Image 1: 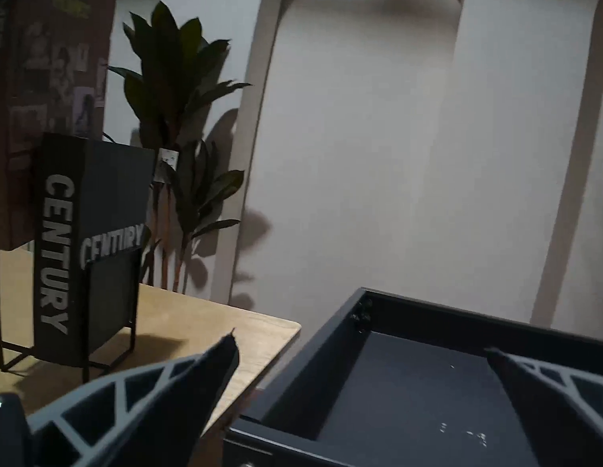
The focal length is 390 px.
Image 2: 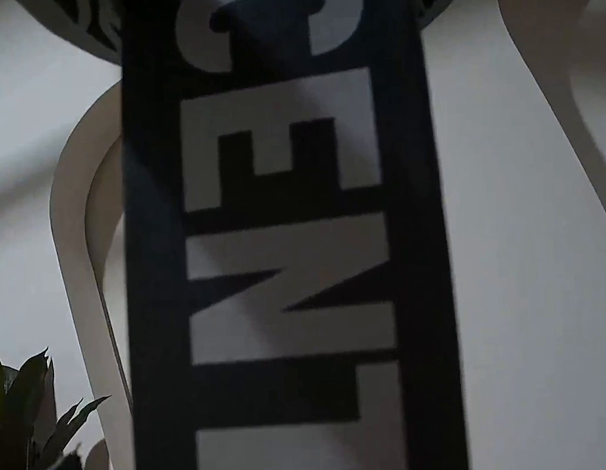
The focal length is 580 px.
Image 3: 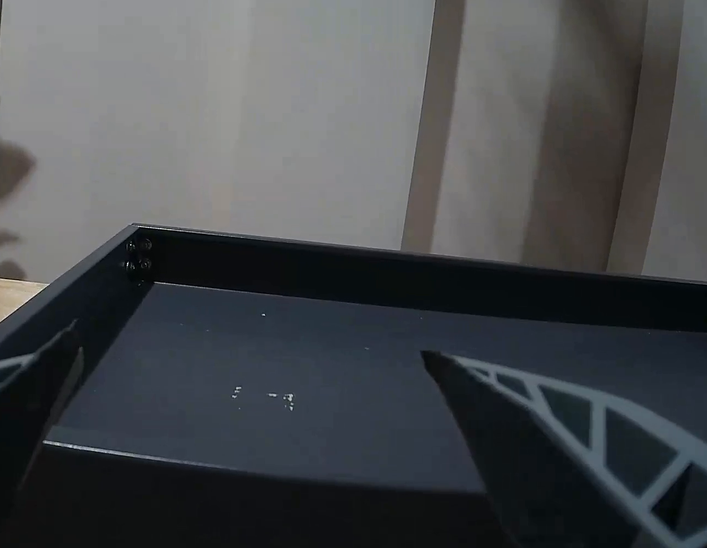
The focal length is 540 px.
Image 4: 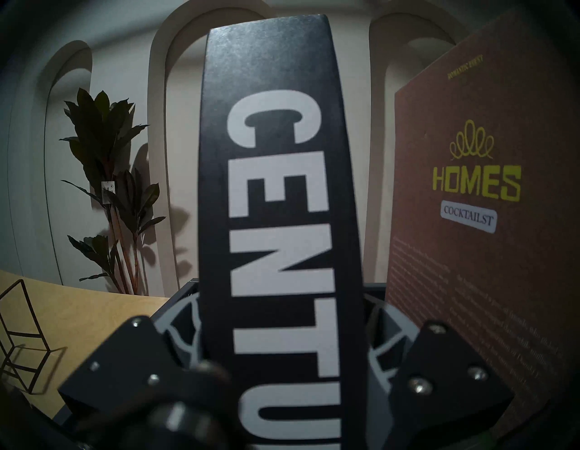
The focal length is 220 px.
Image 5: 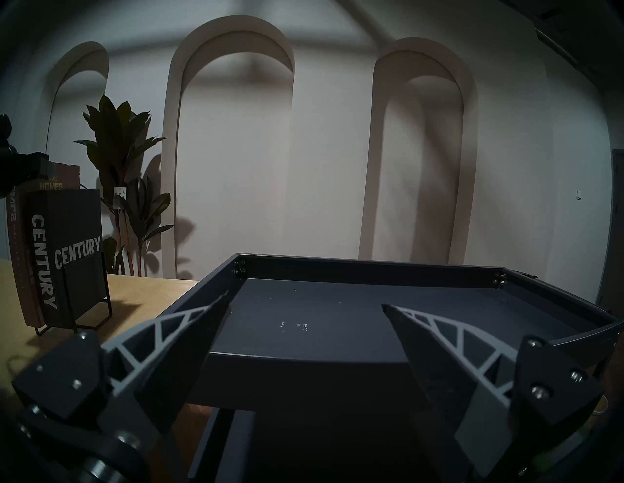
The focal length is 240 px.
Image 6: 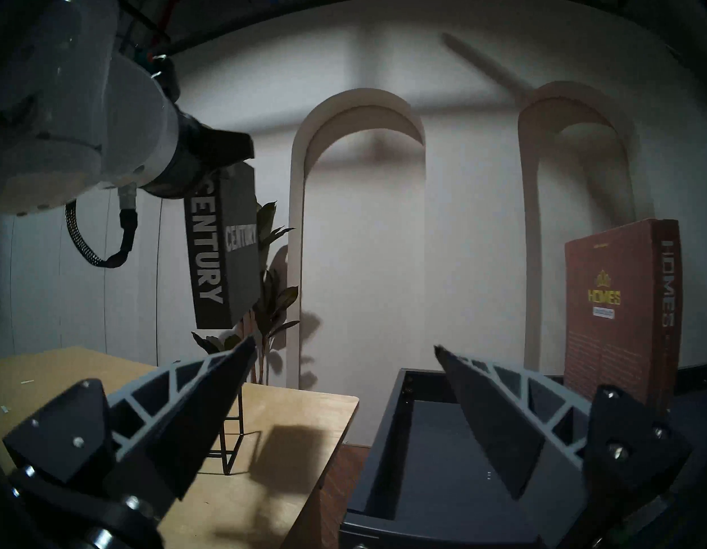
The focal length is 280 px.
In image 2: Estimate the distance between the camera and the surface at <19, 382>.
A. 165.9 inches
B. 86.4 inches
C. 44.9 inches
C
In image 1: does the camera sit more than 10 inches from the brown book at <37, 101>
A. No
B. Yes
B
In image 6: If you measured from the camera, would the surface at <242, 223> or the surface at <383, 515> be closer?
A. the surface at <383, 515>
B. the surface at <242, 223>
A
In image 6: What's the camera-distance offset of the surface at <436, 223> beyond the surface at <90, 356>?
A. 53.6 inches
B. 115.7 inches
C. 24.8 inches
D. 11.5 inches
C
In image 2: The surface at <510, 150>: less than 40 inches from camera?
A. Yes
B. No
B
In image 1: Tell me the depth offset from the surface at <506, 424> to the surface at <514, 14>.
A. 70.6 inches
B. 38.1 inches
B
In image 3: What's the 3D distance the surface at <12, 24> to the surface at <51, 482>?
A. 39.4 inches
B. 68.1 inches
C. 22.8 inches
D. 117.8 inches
B
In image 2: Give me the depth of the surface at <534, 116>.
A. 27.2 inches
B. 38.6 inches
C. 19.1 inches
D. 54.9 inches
D
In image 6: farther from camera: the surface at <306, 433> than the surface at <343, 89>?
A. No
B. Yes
A
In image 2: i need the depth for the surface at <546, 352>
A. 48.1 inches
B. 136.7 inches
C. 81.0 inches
A
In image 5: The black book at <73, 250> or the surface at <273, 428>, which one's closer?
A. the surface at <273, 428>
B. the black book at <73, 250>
B
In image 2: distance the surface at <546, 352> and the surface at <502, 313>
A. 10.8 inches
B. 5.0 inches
B
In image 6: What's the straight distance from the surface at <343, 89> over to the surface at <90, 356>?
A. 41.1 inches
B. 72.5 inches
B
